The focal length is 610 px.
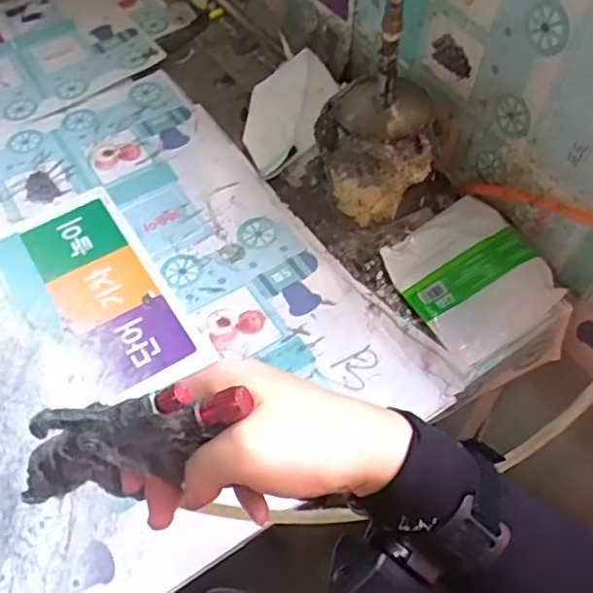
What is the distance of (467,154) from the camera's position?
0.61 m

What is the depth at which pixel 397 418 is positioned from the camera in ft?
1.05

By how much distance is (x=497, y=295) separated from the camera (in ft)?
1.77

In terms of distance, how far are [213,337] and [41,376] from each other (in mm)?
148

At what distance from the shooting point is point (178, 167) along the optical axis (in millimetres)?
660

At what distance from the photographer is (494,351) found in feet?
1.72

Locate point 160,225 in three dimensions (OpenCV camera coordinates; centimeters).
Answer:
(-13.7, -7.2, 61.3)

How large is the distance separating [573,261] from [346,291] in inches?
8.11

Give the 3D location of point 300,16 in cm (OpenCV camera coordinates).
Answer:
(0.5, -33.5, 72.6)

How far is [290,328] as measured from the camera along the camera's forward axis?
54.2 centimetres

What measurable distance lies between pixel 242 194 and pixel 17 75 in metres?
0.36

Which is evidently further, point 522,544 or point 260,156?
point 260,156

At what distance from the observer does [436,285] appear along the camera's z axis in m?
0.55

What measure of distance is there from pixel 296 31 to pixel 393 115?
0.29m

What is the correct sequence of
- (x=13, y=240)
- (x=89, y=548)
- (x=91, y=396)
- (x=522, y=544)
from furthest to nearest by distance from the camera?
1. (x=13, y=240)
2. (x=91, y=396)
3. (x=89, y=548)
4. (x=522, y=544)

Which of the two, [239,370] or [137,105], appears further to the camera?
[137,105]

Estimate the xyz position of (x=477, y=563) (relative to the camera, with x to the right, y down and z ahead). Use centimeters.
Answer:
(9.2, 13.5, 30.7)

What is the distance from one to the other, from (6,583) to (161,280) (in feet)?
0.90

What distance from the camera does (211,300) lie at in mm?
560

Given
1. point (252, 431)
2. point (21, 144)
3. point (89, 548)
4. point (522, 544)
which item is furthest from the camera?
point (21, 144)

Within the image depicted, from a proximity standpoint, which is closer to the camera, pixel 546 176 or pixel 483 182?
pixel 546 176

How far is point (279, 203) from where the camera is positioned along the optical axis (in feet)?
2.05

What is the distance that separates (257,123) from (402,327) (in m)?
0.28
